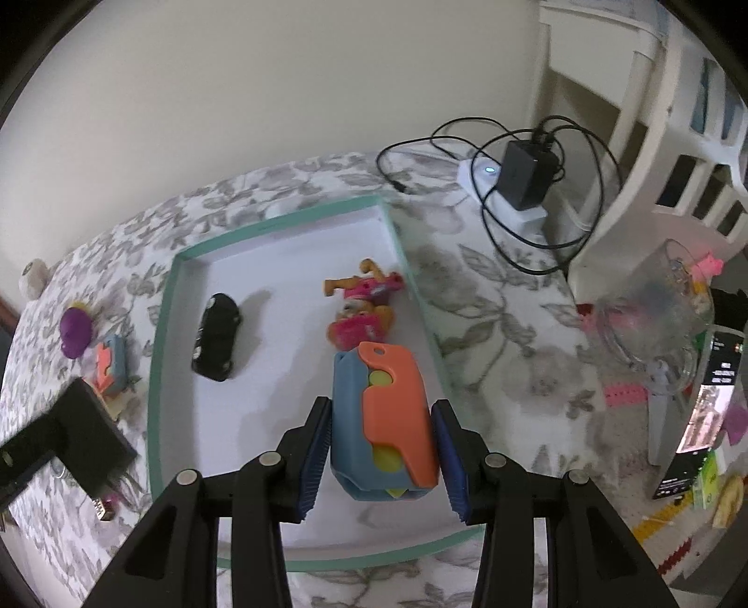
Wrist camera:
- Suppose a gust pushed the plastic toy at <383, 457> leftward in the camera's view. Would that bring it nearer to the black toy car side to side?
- Yes.
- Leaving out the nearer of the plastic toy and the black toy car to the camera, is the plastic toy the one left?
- No.
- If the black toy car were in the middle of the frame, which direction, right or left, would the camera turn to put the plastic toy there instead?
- Right.
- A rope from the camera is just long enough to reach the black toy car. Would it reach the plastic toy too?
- Yes.
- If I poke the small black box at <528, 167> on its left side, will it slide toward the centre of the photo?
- No.
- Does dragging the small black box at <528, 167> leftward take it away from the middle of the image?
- No.
